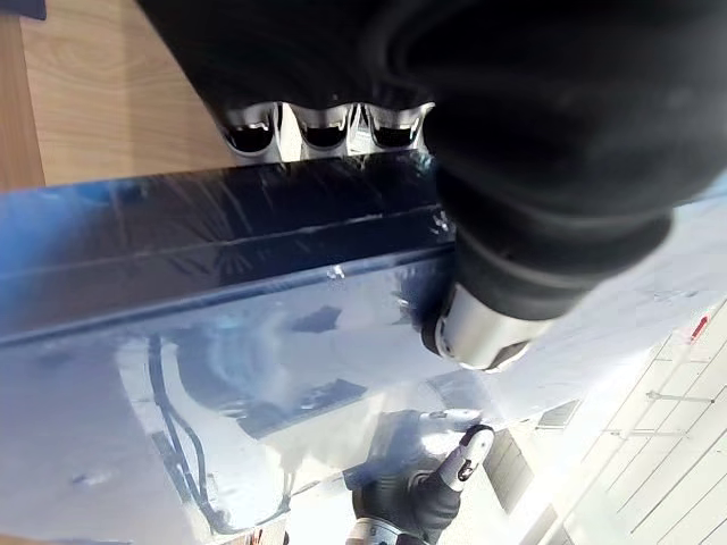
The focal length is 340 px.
(1) How much distance lies between the spot at (118, 41) and the spot at (317, 325), point to point (millimetres)? No need to be exact. Number only.
Solution: 623
(2) Nearer to camera: the spot at (266, 80), or the spot at (317, 325)?
Solution: spot at (266, 80)
(3) If I'm looking through this camera, how far away is the spot at (610, 296) (millimetres)? No need to be exact. Number only.
Solution: 134
(4) Which one's nearer, the spot at (616, 182) or the spot at (118, 41)?
Solution: spot at (616, 182)
(5) Is the spot at (49, 21) more remote from the camera than the spot at (311, 466)? Reply YES or NO.
Solution: YES.
(6) How far off is the spot at (49, 21) from the spot at (610, 296) (millimetres)? No need to be exact. Number only.
Solution: 716
(7) How far would I have to move to get from the spot at (616, 182) to the spot at (266, 80) in a straight line (millimetres)? No need to be exact. Number only.
Solution: 62
